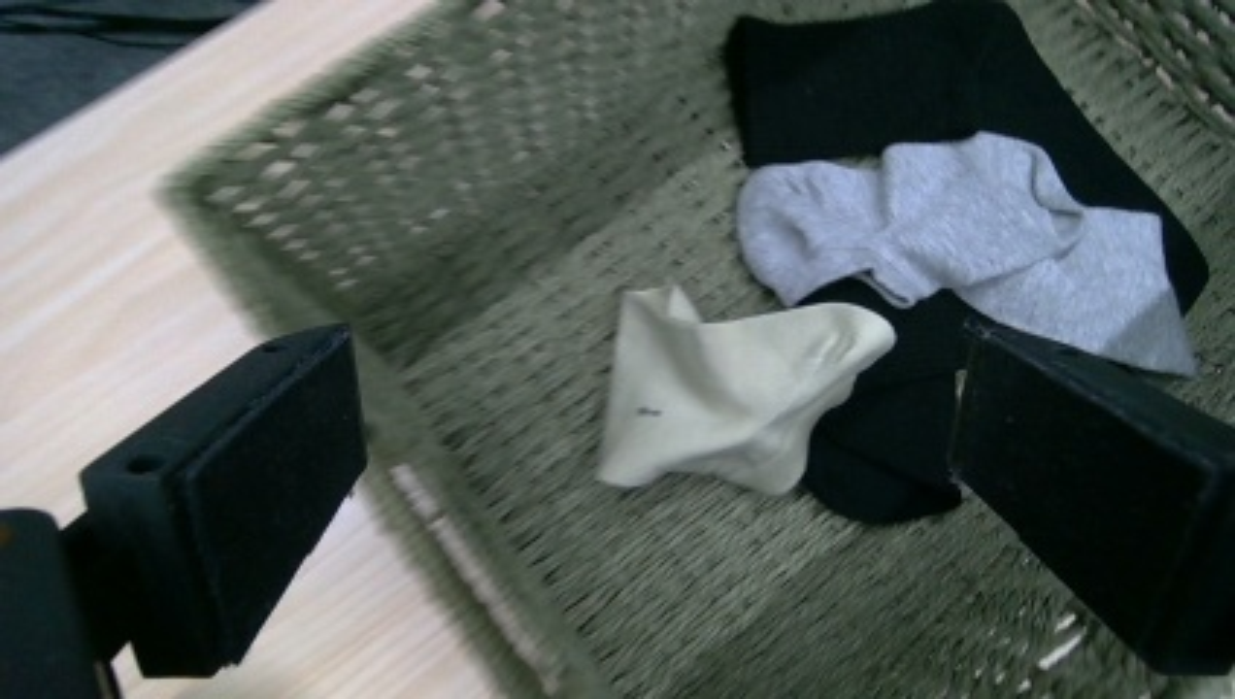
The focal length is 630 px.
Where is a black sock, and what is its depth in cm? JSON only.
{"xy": [878, 71], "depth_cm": 29.5}
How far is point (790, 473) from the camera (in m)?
0.238
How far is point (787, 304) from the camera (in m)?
0.267
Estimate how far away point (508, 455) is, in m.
0.264
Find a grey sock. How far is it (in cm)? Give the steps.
Location: (965, 237)
Opposite edges: (742, 192), (1166, 269)
Size in the image = √((1166 − 742)² + (269 − 192)²) = 431 px
True size ≈ 18.1 cm
Distance from the camera = focal length × true size ÷ size in the image = 630 × 18.1 ÷ 431 = 26.5 cm
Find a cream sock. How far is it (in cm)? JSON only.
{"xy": [729, 394], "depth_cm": 22.2}
